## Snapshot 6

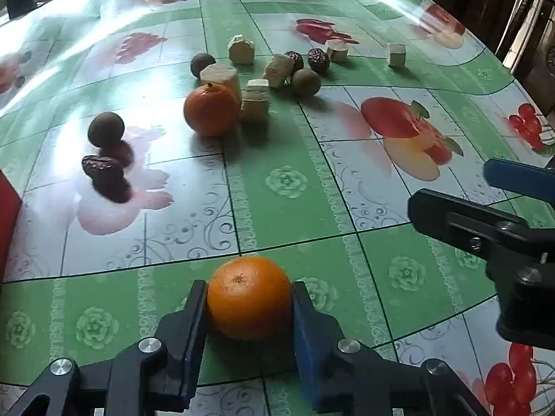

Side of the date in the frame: left.
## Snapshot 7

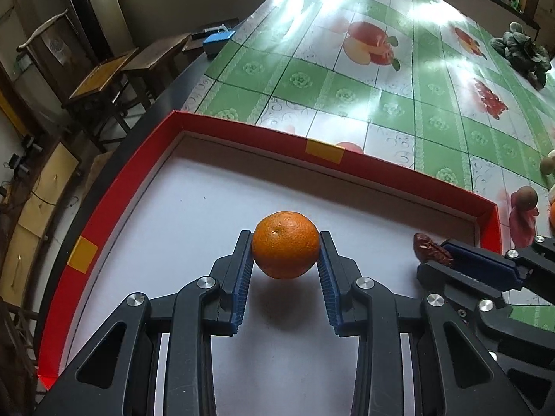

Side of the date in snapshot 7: right.
